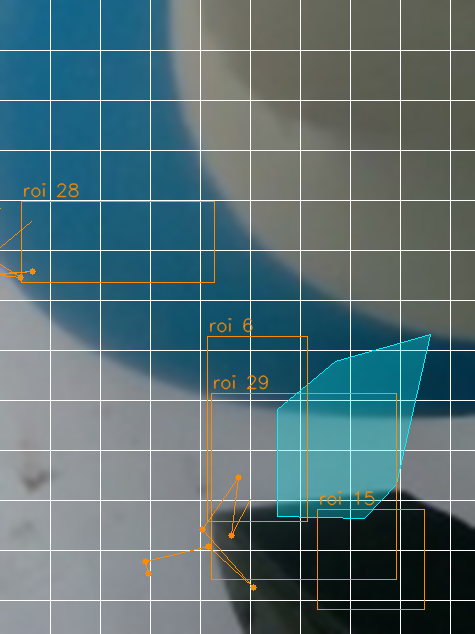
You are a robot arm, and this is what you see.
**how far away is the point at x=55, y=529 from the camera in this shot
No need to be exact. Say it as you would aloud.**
twenty-four centimetres

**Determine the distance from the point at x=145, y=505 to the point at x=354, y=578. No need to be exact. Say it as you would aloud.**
sixteen centimetres

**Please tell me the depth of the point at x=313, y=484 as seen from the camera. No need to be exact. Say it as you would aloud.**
twenty-four centimetres

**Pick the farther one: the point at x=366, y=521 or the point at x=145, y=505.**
the point at x=145, y=505

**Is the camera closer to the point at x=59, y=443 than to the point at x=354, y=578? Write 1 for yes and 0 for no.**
0

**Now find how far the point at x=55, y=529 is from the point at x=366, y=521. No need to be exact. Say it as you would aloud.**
fifteen centimetres

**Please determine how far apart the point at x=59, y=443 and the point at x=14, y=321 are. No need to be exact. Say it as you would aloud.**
three centimetres

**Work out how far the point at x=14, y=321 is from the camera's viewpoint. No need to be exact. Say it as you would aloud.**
twenty-three centimetres

